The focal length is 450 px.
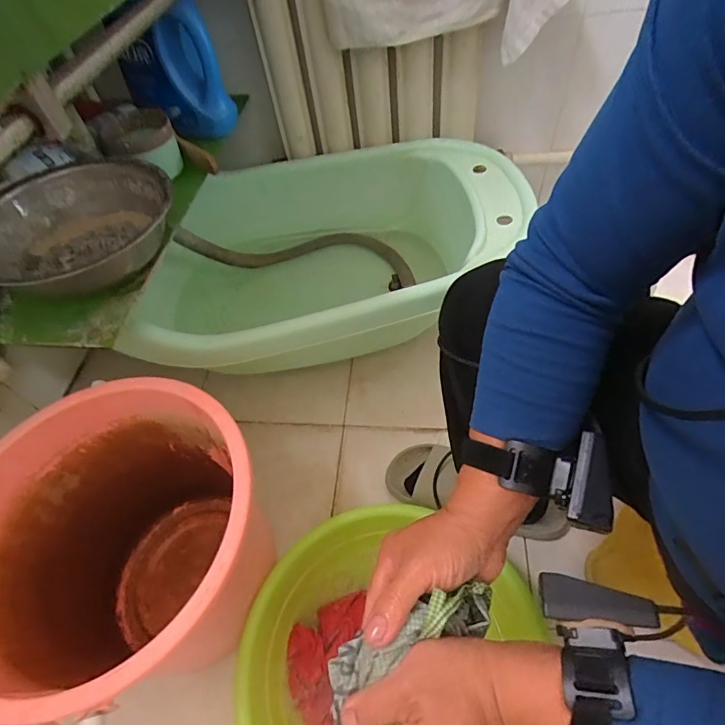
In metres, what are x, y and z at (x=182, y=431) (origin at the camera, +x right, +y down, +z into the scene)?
(-0.245, 0.095, 0.611)

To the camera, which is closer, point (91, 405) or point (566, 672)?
point (566, 672)

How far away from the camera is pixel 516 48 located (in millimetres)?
748

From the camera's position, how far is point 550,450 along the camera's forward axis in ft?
1.074

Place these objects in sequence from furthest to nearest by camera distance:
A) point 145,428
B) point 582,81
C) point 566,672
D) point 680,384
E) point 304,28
1. point 582,81
2. point 304,28
3. point 145,428
4. point 680,384
5. point 566,672

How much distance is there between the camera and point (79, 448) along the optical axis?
58.9cm

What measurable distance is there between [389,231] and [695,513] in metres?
0.854

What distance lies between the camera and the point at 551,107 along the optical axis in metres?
0.916

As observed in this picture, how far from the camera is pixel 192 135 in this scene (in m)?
0.811

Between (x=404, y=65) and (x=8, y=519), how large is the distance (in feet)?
3.052

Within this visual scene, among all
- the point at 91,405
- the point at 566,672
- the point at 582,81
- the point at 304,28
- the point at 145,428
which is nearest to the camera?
the point at 566,672

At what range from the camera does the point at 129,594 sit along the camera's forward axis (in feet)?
2.269

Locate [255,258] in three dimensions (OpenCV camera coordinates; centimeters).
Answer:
(-23.4, -22.8, 98.4)

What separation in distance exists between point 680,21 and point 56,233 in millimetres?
749

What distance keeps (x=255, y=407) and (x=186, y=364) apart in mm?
190

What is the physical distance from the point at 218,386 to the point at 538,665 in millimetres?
709

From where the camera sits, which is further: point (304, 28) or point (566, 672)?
point (304, 28)

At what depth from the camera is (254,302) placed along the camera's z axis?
97.9 cm

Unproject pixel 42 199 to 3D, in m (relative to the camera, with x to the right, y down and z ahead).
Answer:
(-0.460, -0.234, 0.644)

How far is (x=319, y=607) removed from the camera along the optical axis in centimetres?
62.9

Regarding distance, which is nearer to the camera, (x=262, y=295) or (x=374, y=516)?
(x=374, y=516)

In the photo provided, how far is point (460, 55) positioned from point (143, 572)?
3.373 feet

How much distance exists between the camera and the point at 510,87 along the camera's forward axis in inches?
34.10
